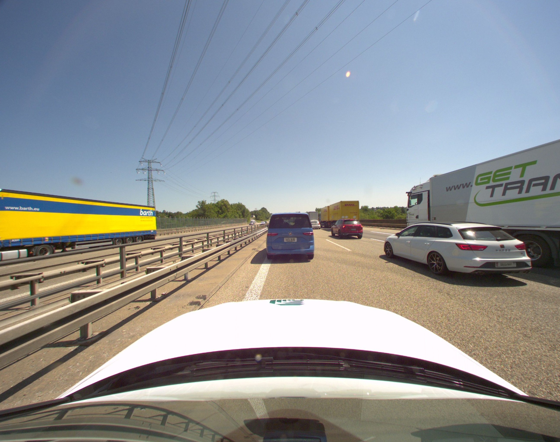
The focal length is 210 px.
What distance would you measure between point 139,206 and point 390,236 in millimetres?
23973

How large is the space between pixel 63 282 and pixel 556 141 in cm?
1457

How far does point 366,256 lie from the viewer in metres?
8.67

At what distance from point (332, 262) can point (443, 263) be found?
3149 millimetres

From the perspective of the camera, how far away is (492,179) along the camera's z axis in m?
7.65

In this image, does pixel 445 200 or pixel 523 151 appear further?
pixel 445 200

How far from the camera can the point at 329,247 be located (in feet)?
38.7

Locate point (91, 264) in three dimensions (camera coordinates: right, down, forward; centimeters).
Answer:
(-487, 112, 530)

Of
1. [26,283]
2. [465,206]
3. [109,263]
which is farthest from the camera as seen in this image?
[465,206]

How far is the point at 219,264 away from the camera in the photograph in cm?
711

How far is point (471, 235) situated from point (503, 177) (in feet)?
13.8

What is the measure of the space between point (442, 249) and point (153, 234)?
89.5 feet

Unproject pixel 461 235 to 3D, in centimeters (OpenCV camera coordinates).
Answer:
(441, 39, 520)

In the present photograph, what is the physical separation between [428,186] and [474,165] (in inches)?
112

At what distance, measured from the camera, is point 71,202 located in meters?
15.1

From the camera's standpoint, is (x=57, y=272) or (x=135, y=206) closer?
(x=57, y=272)

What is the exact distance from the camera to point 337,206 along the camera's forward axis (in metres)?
30.1

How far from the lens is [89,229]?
16.3 m

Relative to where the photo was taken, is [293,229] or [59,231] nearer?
[293,229]

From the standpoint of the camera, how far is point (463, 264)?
4979 mm

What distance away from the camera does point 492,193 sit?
7.65m

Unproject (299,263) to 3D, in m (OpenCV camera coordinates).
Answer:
(0.58, 1.56, 7.63)

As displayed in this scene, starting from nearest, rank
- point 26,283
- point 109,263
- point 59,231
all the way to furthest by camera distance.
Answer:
1. point 26,283
2. point 109,263
3. point 59,231
